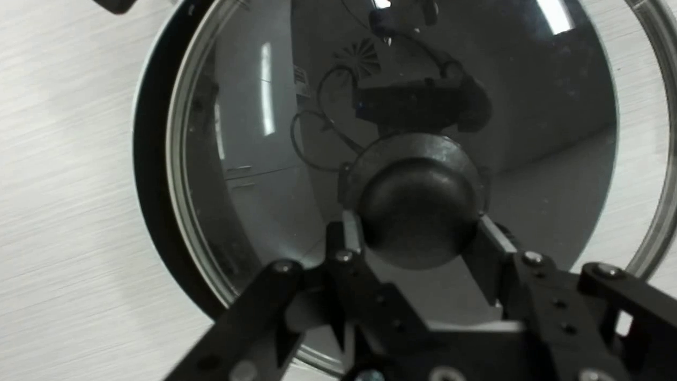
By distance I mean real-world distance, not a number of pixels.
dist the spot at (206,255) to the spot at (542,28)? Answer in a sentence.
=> distance from the spot at (206,255) to the spot at (542,28) is roughly 20.4 cm
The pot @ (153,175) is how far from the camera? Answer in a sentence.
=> The distance from the camera to the pot @ (153,175) is 20.0 cm.
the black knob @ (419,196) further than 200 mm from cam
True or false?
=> false
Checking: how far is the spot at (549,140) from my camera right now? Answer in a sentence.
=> Measured from the camera, the spot at (549,140) is 19.3 cm away.
